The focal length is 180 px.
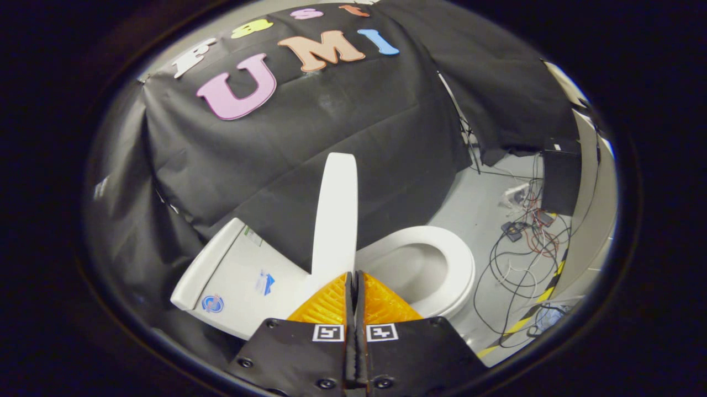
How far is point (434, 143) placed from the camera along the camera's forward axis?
83.3 centimetres

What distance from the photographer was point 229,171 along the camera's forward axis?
1.763 feet

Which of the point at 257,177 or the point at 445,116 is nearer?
the point at 257,177

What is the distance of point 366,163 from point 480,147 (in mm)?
963

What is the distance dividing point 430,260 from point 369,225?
409 millimetres

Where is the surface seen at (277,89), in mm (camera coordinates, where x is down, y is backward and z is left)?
(-505, -491, 302)

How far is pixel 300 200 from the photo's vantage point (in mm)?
673

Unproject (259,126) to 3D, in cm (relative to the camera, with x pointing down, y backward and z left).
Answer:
(-33.1, -52.8, 35.6)

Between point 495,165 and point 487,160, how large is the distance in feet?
0.252

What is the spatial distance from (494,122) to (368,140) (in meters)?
0.967

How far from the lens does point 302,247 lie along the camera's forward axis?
2.406 ft

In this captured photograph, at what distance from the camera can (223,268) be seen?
10.43 inches

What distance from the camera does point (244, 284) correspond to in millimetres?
288

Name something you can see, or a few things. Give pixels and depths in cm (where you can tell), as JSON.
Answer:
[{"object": "tank", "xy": [237, 281], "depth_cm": 27.8}, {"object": "seat", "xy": [453, 265], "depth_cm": 32.5}, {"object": "white toilet lid", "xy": [335, 212]}]

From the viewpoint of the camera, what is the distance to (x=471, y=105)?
2.748 ft

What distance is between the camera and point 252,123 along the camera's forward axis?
513 millimetres

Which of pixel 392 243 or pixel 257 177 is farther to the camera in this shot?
pixel 257 177

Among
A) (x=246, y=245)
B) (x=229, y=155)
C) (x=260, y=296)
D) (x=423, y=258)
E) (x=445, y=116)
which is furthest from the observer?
(x=445, y=116)
